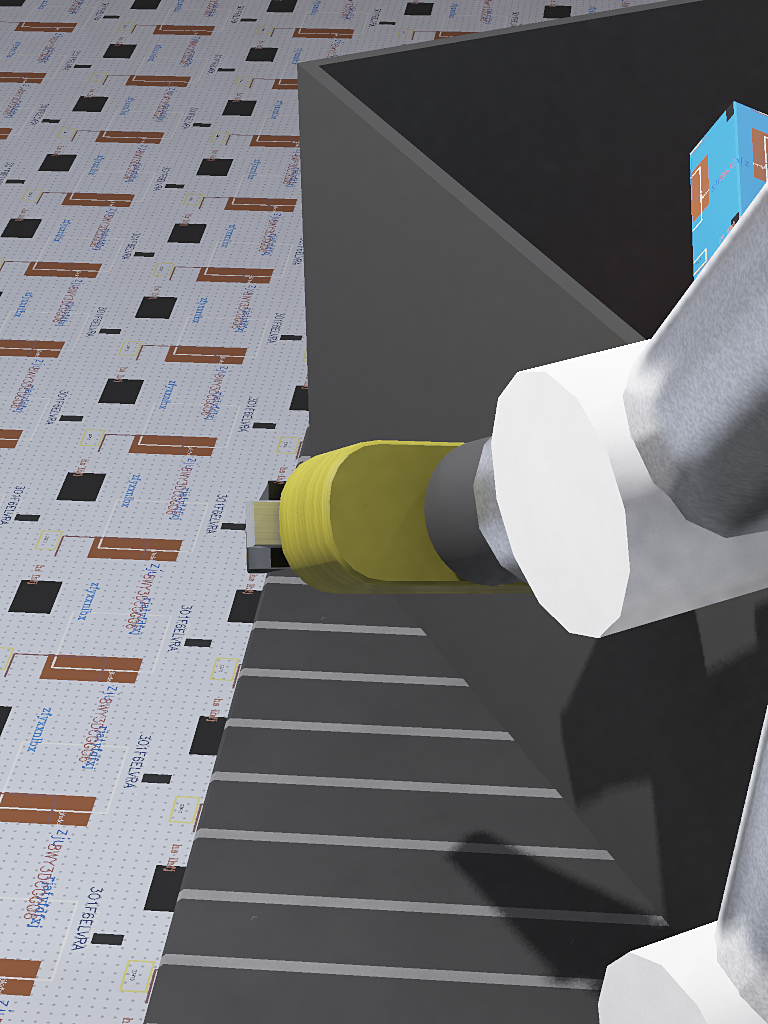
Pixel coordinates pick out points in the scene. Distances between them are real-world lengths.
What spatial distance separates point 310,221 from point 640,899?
353 millimetres

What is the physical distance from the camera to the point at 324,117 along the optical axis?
3.546 feet

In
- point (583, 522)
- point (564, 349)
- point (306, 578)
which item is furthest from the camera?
point (564, 349)

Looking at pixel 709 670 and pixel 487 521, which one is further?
pixel 709 670

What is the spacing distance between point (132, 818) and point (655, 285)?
935mm

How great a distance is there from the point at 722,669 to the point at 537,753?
0.18 meters

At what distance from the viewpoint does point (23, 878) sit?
195.9 cm

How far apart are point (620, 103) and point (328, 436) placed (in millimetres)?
206

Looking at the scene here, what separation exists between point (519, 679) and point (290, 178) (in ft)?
7.17

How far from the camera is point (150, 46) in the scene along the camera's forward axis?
3.56 m

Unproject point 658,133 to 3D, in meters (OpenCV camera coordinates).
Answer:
(0.129, -0.179, 1.184)

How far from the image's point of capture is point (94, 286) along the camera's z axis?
2880 millimetres

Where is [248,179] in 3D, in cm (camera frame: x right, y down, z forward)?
(-16.9, -41.6, 314.1)

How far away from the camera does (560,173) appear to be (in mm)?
1172

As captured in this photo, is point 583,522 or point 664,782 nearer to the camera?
point 583,522

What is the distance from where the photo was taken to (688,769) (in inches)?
35.02

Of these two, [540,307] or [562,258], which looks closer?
[540,307]

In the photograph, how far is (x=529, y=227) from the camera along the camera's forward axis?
1.18m

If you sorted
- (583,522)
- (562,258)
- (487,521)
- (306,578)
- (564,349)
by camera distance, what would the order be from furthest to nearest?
(562,258)
(564,349)
(306,578)
(487,521)
(583,522)

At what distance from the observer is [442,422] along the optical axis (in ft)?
3.39

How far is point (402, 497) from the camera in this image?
0.80 meters

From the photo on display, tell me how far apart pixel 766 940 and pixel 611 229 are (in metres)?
0.62

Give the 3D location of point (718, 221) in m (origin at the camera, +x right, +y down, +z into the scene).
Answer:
(0.137, -0.119, 1.025)
